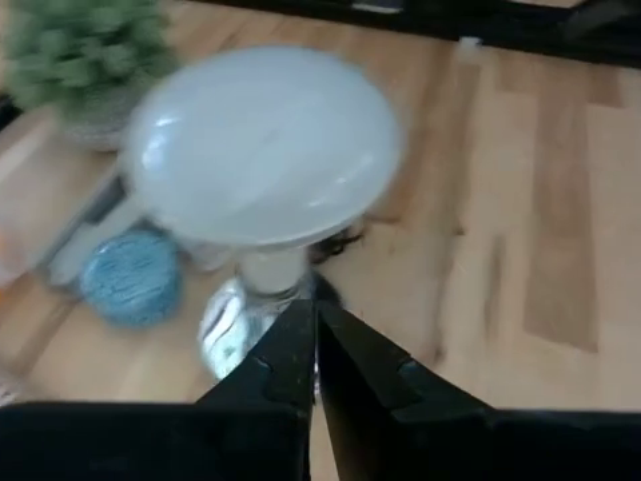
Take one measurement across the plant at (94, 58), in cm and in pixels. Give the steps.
True span ≈ 12.7 cm
Opposite edges: (4, 58), (174, 58)
Span in pixels = 174 - 4 = 170 px
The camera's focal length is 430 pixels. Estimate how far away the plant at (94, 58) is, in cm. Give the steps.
Depth = focal length × true span / span in pixels = 430 × 12.7 / 170 = 32.1 cm
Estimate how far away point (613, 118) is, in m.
0.40
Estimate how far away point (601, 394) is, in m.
0.25
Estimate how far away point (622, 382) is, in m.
0.26
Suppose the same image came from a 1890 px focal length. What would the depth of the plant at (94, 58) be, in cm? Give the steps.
Depth = focal length × true span / span in pixels = 1890 × 12.7 / 170 = 141.2 cm
